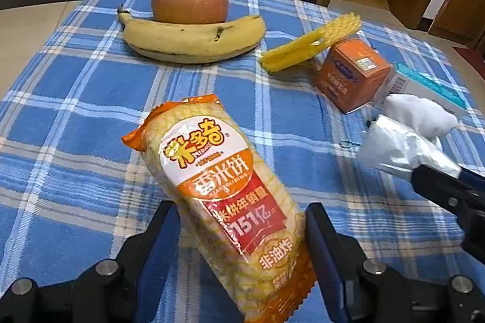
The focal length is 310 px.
How wide is the cracker packet, for grasping purposes, in inches? Return JSON. Answer: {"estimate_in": 1.6}
Find the depth of the cracker packet. (in inches) Return JSON. Answer: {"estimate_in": 4.2}
